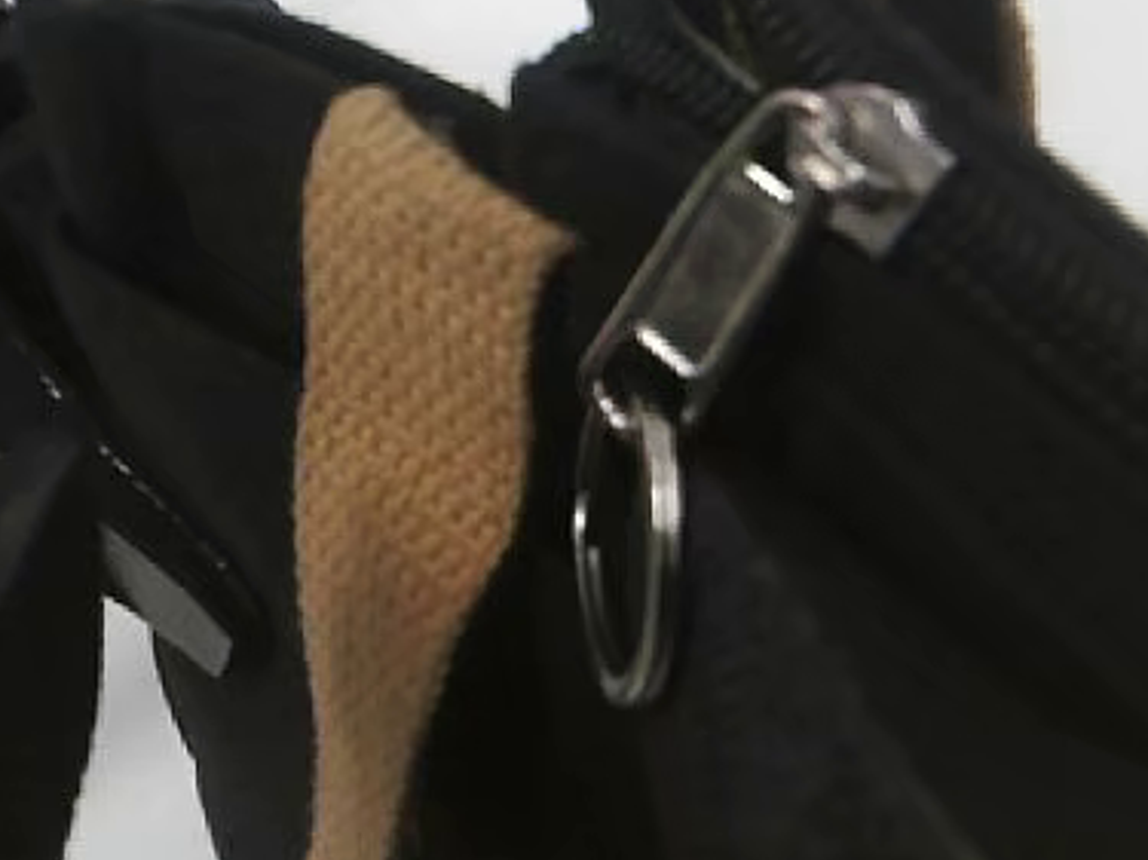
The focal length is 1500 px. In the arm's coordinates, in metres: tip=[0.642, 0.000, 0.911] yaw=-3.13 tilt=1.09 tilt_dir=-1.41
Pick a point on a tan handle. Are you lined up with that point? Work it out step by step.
Tan handle: at (399, 451)
Spot straight below the gripper: (413, 618)
Offset right in the picture: about 0.001 m
Offset up in the picture: about 0.013 m
Picture right, in the arm's axes = (cos(yaw), sin(yaw)) = (cos(-3.13), sin(-3.13)) = (-1.000, -0.012)
Picture up, in the arm's axes = (-sin(yaw), cos(yaw)) = (0.012, -1.000)
Move = offset right * picture right + offset up * picture up = 0.001 * (-1.000, -0.012) + 0.013 * (0.012, -1.000) = (-0.001, -0.013) m
New position = tip + move = (0.642, 0.000) + (-0.001, -0.013) = (0.641, -0.013) m
Length of the move = sqrt((-0.001)^2 + (-0.013)^2) = 0.013 m
Lined up (within 0.02 m)? 0.013 < 0.02, so yes
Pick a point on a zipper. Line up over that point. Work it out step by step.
Zipper: at (751, 246)
Spot straight below the gripper: (413, 618)
Offset right in the picture: about 0.033 m
Offset up in the picture: about 0.011 m
Picture right, in the arm's axes = (cos(yaw), sin(yaw)) = (cos(-3.13), sin(-3.13)) = (-1.000, -0.012)
Picture up, in the arm's axes = (-sin(yaw), cos(yaw)) = (0.012, -1.000)
Move = offset right * picture right + offset up * picture up = 0.033 * (-1.000, -0.012) + 0.011 * (0.012, -1.000) = (-0.033, -0.011) m
New position = tip + move = (0.642, 0.000) + (-0.033, -0.011) = (0.609, -0.011) m
Length of the move = sqrt((-0.033)^2 + (-0.011)^2) = 0.035 m
Lined up already (within 0.02 m)? 0.035 >= 0.02, so no
